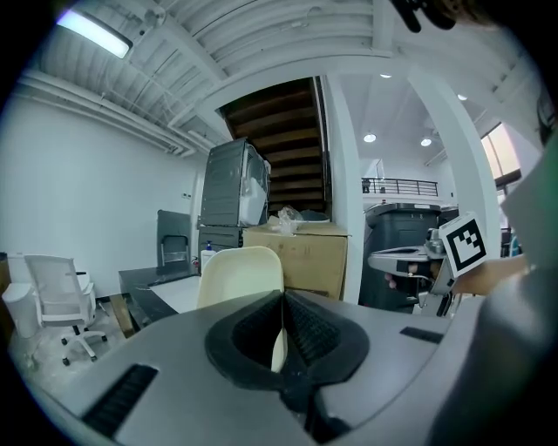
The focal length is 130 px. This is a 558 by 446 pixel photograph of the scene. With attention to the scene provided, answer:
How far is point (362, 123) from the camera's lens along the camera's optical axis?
10.645 ft

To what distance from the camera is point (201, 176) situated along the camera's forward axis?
8.462ft

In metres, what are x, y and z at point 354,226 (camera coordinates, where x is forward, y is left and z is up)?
(0.709, -0.429, -0.017)

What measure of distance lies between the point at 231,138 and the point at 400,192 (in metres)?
6.988

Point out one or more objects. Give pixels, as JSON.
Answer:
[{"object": "soap dish", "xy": [241, 275]}]

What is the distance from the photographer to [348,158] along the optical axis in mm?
738

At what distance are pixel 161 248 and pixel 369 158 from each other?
7214mm

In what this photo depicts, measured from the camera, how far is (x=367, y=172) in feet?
18.020

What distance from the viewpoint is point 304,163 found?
74.57 inches

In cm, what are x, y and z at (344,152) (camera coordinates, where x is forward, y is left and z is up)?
(74.6, -41.6, 46.4)

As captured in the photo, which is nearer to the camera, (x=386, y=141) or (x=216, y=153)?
(x=216, y=153)

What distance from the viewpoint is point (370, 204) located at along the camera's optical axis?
482.4 cm

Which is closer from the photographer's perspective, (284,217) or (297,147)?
(284,217)

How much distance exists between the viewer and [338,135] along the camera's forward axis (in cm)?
84.0

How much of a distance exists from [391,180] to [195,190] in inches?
298.74

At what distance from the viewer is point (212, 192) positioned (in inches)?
45.34

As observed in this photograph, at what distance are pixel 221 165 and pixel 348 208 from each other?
1149 millimetres

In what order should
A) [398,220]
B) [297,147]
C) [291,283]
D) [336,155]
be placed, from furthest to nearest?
[297,147], [336,155], [398,220], [291,283]
